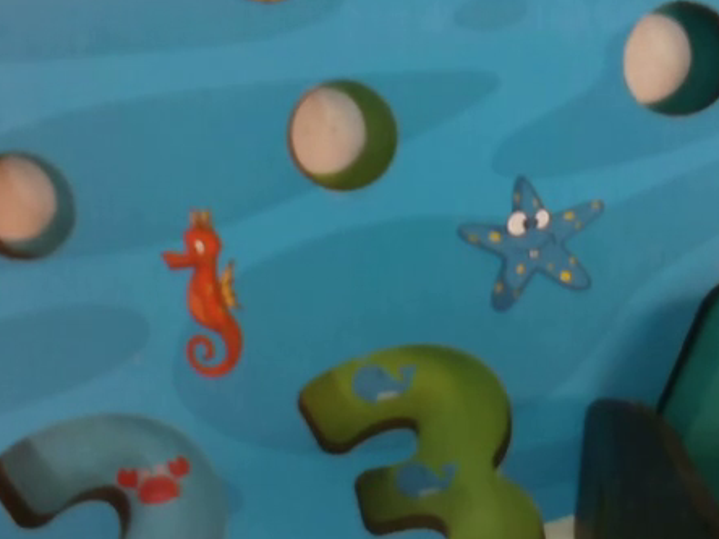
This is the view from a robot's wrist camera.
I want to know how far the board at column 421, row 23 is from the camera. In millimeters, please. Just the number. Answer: 95
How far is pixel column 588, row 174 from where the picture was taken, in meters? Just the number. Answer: 0.101
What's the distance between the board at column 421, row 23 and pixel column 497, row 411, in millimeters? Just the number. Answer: 43
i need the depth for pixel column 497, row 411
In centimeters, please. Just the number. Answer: 10.8
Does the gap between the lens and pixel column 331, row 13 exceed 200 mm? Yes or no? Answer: no
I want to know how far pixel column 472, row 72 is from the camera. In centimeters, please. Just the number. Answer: 9.7
